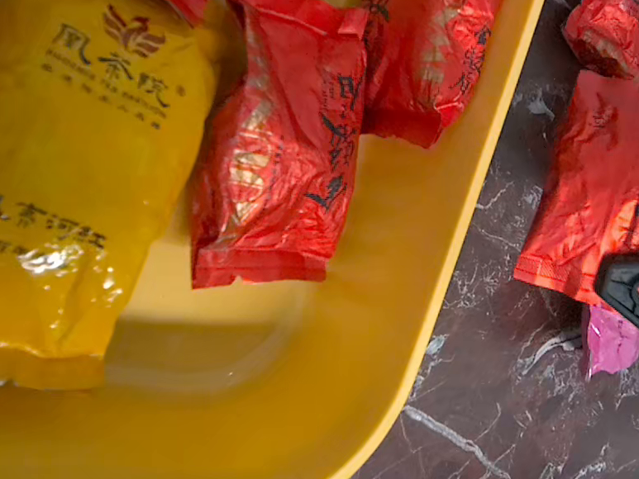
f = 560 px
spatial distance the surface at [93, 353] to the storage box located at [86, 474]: 27 millimetres.
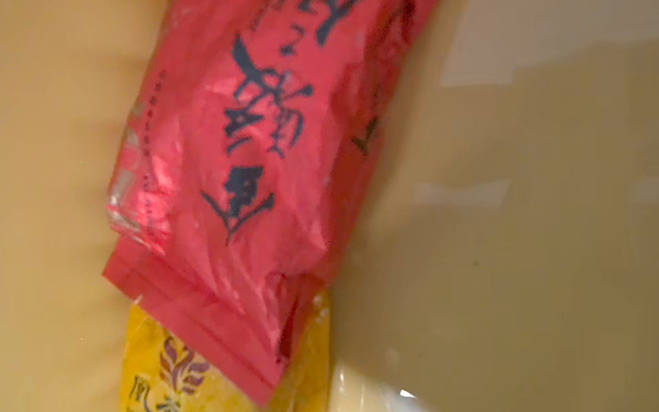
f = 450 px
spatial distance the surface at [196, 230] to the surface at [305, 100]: 32 millimetres.
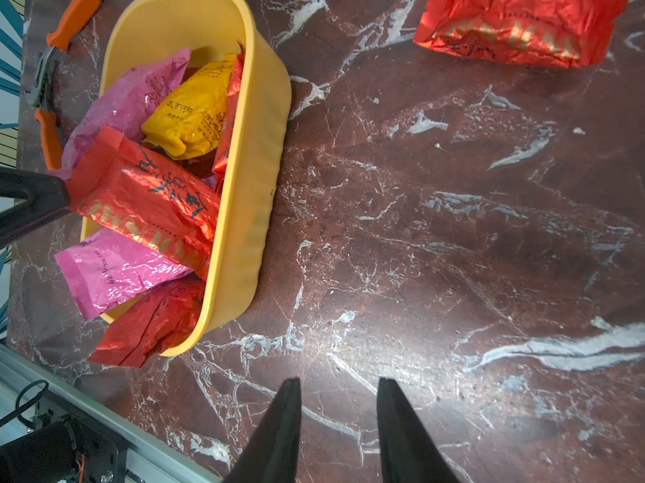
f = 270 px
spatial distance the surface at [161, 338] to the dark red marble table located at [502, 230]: 231 millimetres.
